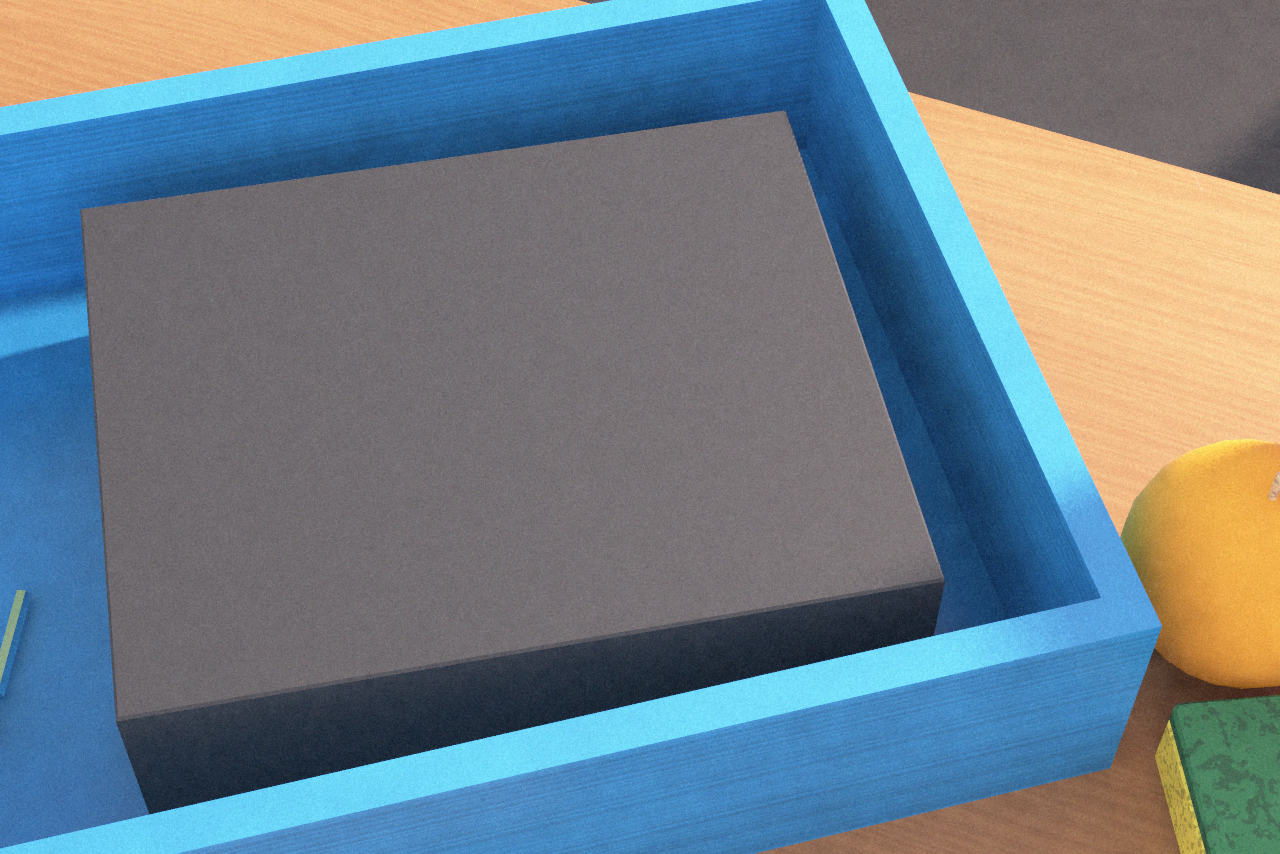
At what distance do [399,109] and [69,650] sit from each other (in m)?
0.196

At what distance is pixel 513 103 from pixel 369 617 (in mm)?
203

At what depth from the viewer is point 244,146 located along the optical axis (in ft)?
2.286

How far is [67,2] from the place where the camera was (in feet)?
2.663

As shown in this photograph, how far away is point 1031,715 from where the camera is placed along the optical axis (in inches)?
23.10

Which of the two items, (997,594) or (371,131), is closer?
(997,594)

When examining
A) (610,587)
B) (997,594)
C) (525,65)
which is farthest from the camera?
(525,65)

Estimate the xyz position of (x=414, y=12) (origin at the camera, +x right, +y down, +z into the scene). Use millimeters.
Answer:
(-82, -151, 810)

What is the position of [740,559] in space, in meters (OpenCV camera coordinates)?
(0.027, 0.035, 0.595)

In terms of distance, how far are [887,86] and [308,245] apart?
0.598 ft

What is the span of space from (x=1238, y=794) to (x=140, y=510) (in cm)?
30.3

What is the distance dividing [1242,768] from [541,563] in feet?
0.639

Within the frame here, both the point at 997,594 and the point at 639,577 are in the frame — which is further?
the point at 997,594

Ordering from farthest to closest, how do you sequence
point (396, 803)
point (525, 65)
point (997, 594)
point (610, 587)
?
1. point (525, 65)
2. point (997, 594)
3. point (610, 587)
4. point (396, 803)

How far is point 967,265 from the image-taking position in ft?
2.096

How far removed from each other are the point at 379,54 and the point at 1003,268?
216 millimetres

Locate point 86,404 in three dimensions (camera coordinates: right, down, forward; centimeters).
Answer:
(-17.3, -0.7, 69.7)

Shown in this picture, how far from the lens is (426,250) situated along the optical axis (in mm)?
660

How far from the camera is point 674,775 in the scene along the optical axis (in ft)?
1.840

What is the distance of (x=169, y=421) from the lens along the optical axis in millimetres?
622

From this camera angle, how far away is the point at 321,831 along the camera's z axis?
53.6 cm

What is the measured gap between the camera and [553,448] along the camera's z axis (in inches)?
24.29

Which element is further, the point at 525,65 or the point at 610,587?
the point at 525,65
